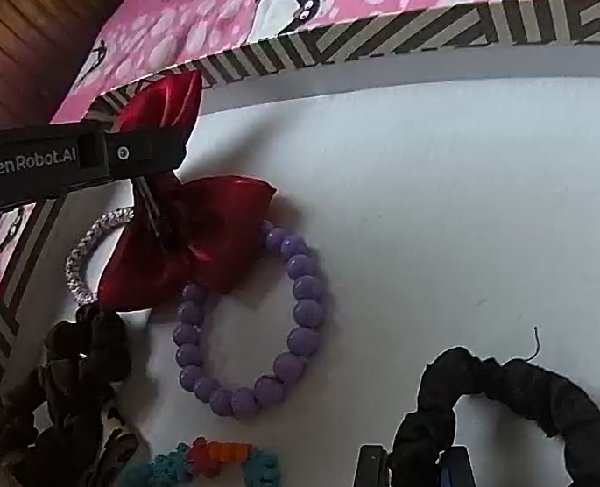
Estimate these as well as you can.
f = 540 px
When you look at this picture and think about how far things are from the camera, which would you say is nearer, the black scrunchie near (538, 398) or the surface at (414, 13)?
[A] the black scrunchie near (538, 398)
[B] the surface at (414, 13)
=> A
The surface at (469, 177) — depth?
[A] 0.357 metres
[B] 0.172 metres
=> B
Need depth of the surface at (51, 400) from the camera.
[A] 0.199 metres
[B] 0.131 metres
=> A
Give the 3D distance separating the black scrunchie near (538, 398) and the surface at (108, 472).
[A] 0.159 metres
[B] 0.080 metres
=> A
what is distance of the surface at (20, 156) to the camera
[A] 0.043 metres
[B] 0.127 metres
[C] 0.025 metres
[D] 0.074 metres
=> B
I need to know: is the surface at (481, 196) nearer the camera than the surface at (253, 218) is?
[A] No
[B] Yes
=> B
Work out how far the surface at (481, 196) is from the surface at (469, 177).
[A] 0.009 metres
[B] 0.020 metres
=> A
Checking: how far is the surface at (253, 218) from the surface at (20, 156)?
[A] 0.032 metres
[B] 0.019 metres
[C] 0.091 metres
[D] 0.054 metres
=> C
